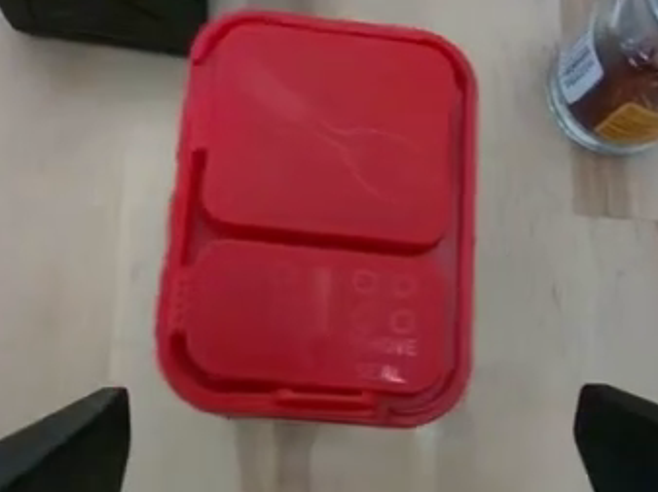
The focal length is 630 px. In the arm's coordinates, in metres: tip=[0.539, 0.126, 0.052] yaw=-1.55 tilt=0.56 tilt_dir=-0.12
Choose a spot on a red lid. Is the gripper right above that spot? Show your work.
Red lid: at (320, 265)
Going straight down, the gripper lands at: (355, 411)
Error right in the picture ≈ -0.009 m
Error up in the picture ≈ 0.020 m
Picture right, in the arm's axes = (cos(yaw), sin(yaw)) = (cos(-1.55), sin(-1.55)) = (0.021, -1.000)
Picture up, in the arm's axes = (-sin(yaw), cos(yaw)) = (1.000, 0.021)
Move = error right · picture right + error up · picture up = -0.009 · (0.021, -1.000) + 0.020 · (1.000, 0.021) = (0.020, 0.009) m
New position = tip + move = (0.539, 0.126) + (0.020, 0.009) = (0.559, 0.135) m
Distance to move = √(0.020² + 0.009²) = 0.022 m
Lined up (within 0.02 m)? 0.022 ≥ 0.02, so no
